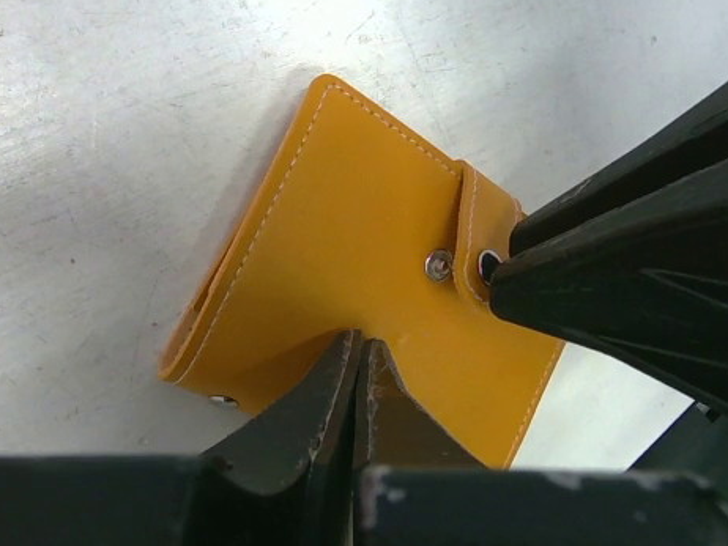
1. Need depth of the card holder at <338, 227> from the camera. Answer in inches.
5.8 inches
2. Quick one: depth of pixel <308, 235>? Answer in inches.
5.7 inches
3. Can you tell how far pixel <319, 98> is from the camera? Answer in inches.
5.7 inches
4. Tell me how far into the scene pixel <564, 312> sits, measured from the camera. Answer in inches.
5.2 inches
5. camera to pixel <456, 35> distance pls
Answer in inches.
7.0 inches
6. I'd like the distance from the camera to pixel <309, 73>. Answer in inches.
6.1 inches
